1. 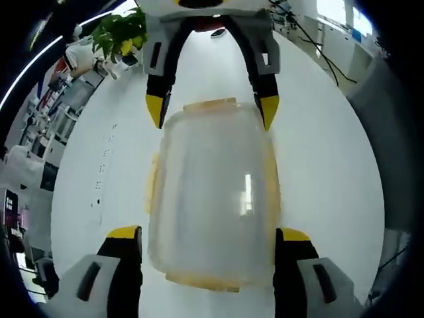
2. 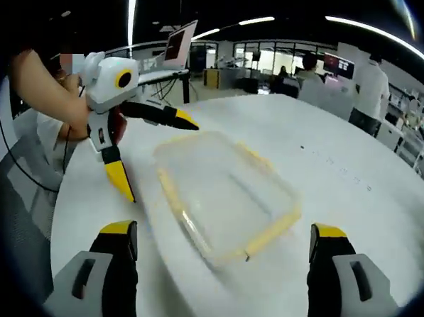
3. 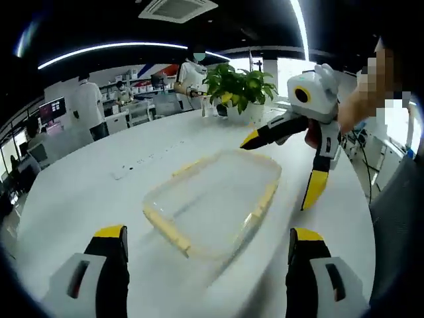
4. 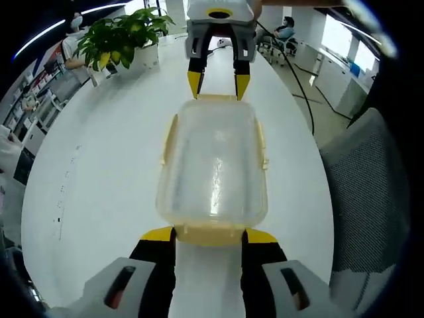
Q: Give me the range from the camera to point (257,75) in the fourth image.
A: 38.1 cm.
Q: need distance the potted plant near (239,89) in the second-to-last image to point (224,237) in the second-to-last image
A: 61.7 cm.
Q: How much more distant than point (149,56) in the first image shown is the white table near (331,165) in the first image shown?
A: 6.2 cm.
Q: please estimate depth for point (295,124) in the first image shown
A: 19.3 cm.
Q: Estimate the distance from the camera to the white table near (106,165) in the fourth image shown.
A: 23.3 cm.
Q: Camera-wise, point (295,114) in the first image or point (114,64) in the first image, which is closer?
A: Point (295,114) in the first image.
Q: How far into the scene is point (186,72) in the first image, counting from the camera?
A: 32.8 cm.
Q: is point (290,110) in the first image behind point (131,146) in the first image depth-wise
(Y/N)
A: N.
